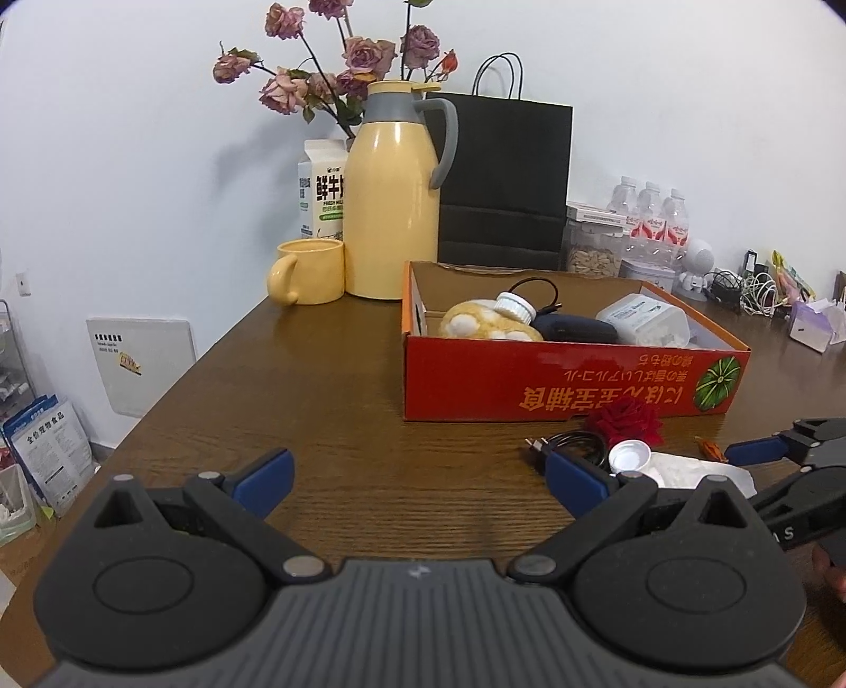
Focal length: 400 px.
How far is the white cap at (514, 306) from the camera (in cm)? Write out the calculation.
True size ≈ 3.9 cm
Edges: (497, 300), (535, 315)
Size in pixels = √((535 - 497)² + (315 - 300)²) = 41 px
Depth = focal length × true size / size in pixels = 400 × 3.9 / 41 = 38.0 cm
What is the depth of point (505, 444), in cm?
27.5
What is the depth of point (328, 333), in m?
0.441
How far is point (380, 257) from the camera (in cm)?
52.4
